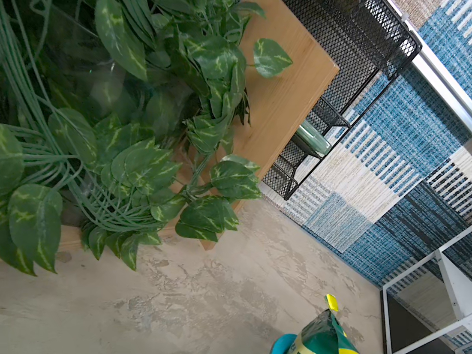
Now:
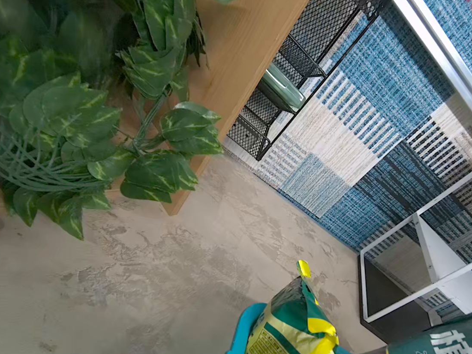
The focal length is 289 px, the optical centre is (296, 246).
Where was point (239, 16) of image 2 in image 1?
[277, 83]
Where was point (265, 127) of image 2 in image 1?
[292, 169]
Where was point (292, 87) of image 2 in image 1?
[318, 136]
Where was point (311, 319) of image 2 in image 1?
[341, 350]
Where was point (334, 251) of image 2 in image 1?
[357, 286]
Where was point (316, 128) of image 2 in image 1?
[339, 170]
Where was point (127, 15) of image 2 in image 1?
[195, 93]
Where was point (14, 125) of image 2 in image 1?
[103, 180]
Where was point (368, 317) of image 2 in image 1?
[392, 353]
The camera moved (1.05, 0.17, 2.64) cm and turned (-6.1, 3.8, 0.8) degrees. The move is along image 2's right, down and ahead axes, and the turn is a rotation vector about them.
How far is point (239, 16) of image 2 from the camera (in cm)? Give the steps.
In image 1: (277, 83)
Lens distortion: small, but non-square pixels can throw off triangulation
Estimated depth ≈ 27.5 cm
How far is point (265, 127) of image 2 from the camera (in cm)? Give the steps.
In image 1: (292, 169)
Lens distortion: small, but non-square pixels can throw off triangulation
Estimated depth ≈ 58.0 cm
